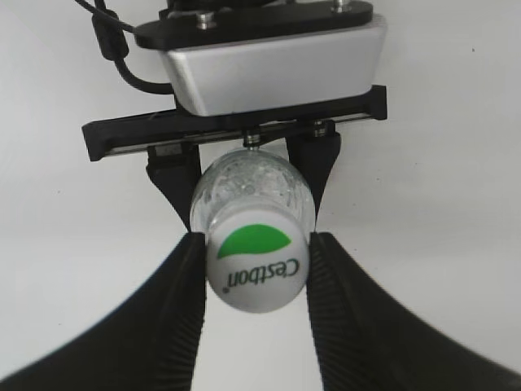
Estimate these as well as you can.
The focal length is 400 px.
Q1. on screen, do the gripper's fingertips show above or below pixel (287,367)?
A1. Above.

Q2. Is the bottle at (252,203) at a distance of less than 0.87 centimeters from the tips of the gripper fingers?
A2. no

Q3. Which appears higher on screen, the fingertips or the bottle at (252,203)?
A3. The bottle at (252,203).

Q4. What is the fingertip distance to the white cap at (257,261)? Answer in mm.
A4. Approximately 13 millimeters.

